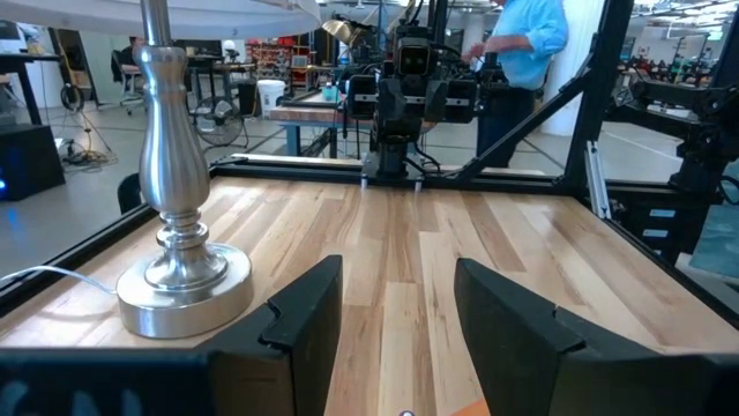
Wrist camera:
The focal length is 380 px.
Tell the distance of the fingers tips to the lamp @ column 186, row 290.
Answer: 31.7 centimeters
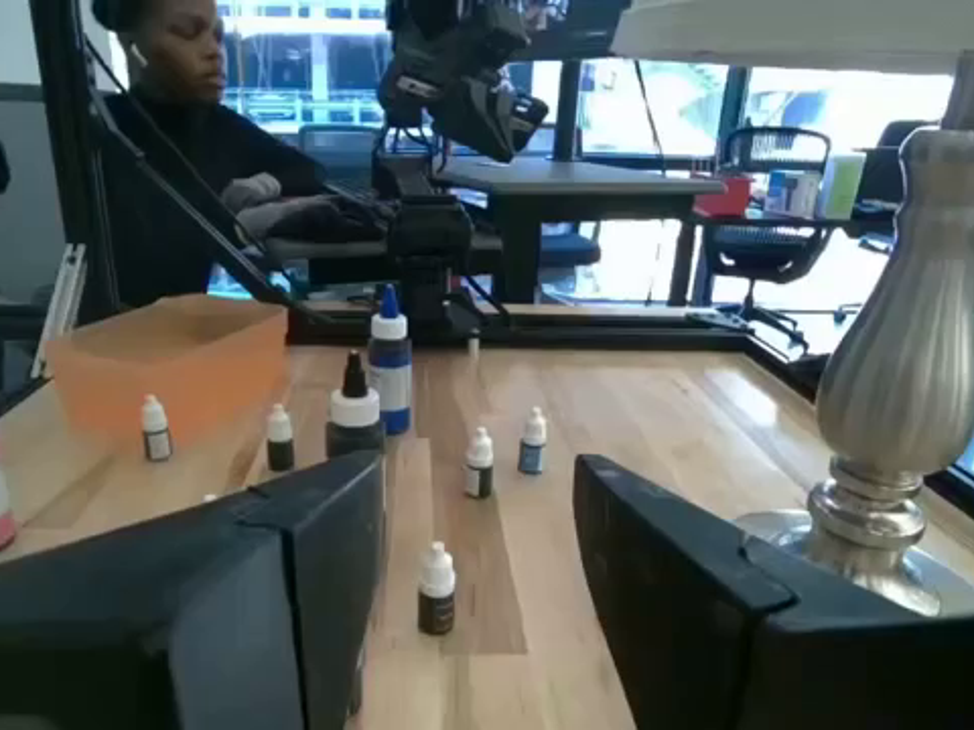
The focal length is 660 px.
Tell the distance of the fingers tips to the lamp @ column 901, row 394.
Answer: 24.2 centimeters
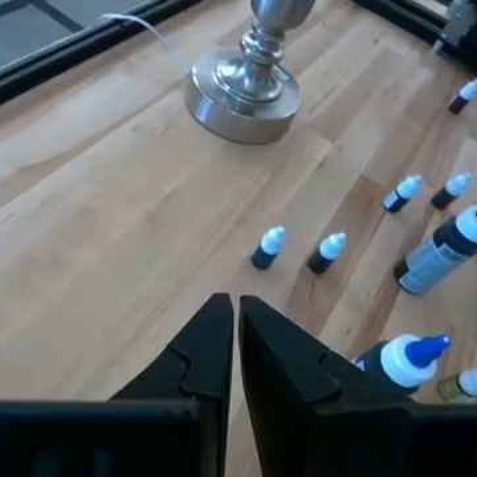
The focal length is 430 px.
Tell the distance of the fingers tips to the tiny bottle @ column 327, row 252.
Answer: 27.5 centimeters
